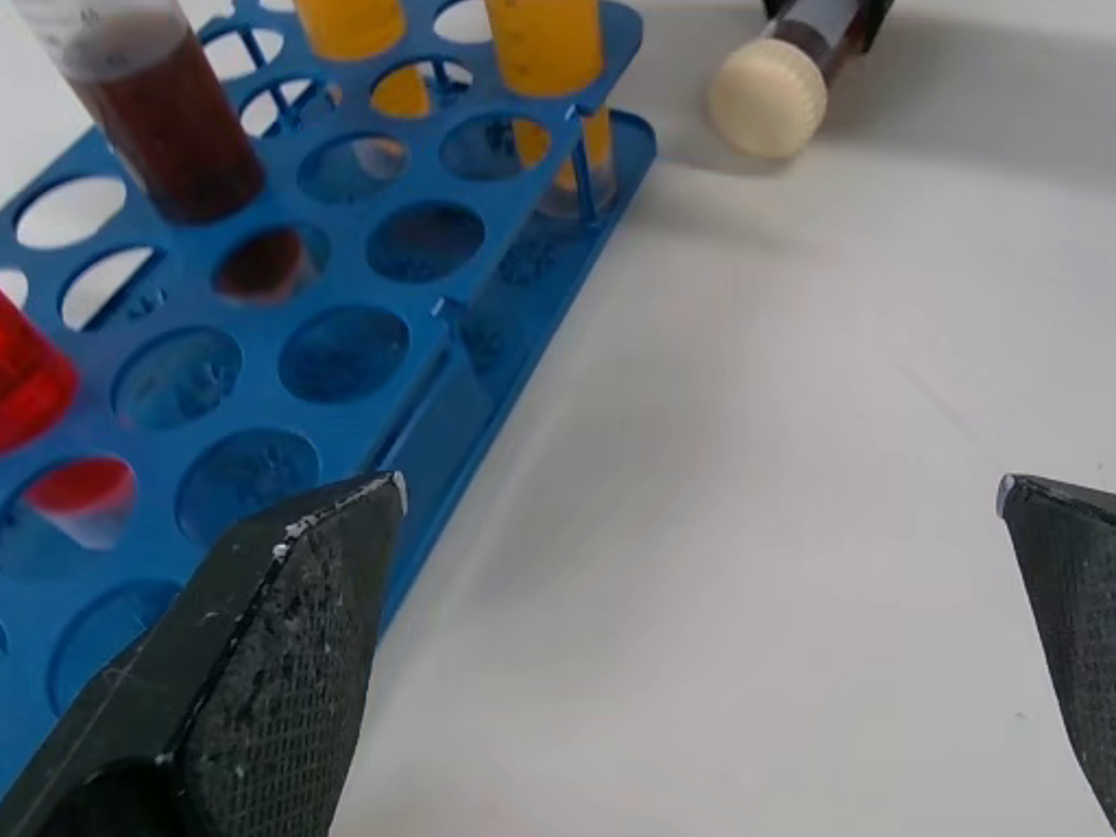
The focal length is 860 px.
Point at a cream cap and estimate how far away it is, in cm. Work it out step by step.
Position in the image: (768, 96)
Edge pixels: (736, 146), (800, 50)
Span in the image = √((800 - 736)² + (146 - 50)²) = 115 px
Actual span ≈ 3.3 cm
Distance = focal length × actual span / span in the image = 860 × 3.3 / 115 = 24.7 cm
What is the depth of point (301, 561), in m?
0.073
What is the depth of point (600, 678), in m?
0.181
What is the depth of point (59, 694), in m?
0.145
